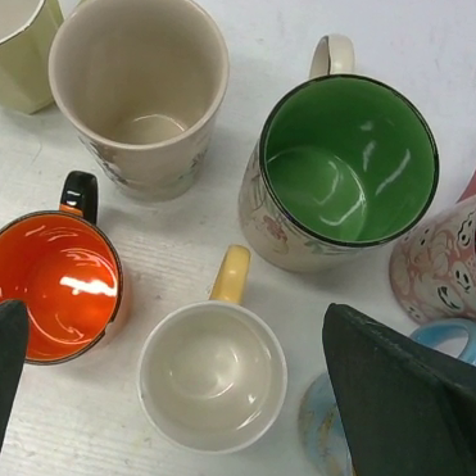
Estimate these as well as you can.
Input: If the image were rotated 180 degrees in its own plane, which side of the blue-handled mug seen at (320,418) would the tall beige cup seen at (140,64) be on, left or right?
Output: Right.
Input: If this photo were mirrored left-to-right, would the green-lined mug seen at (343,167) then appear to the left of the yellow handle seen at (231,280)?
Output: Yes.
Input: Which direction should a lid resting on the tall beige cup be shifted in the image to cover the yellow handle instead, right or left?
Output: Right.
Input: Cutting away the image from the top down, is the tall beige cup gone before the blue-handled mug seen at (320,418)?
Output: Yes.
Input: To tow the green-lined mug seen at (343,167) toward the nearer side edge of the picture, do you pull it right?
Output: Yes.
